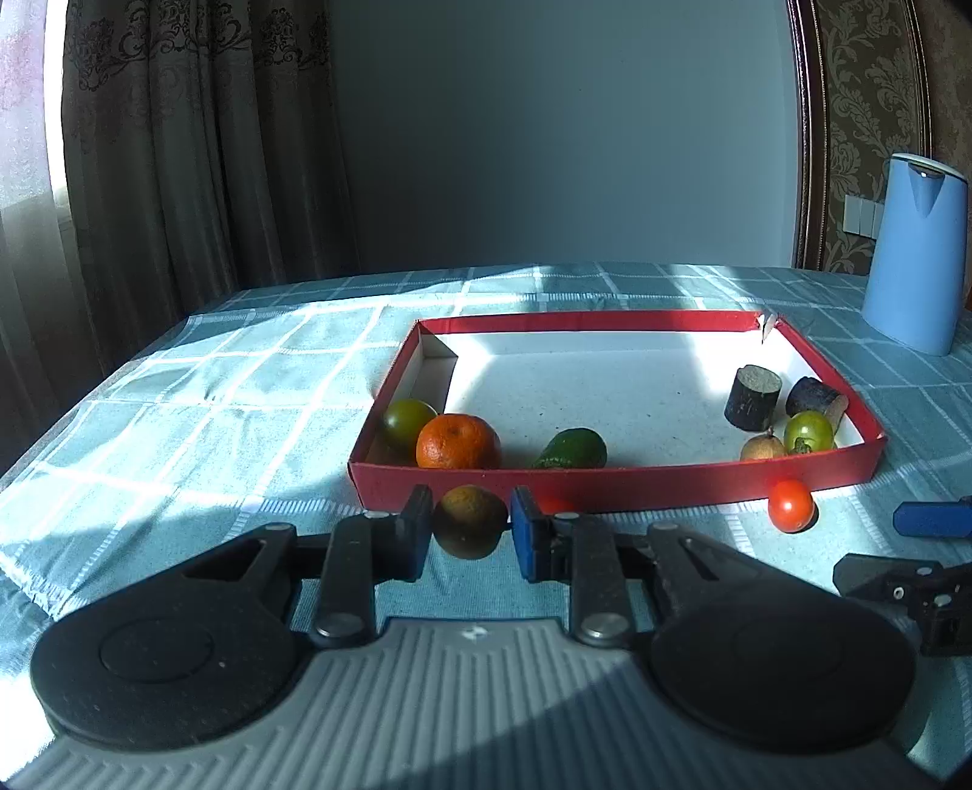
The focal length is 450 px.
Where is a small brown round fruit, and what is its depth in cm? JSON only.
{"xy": [471, 527], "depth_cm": 12.5}
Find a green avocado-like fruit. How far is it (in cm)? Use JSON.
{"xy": [570, 449], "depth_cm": 21.9}
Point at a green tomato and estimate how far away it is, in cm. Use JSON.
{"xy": [408, 420], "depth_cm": 25.4}
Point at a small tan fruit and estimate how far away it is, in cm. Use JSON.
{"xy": [763, 447], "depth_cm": 21.0}
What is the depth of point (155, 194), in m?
0.663
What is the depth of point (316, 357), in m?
0.403
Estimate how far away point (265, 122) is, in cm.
93.7
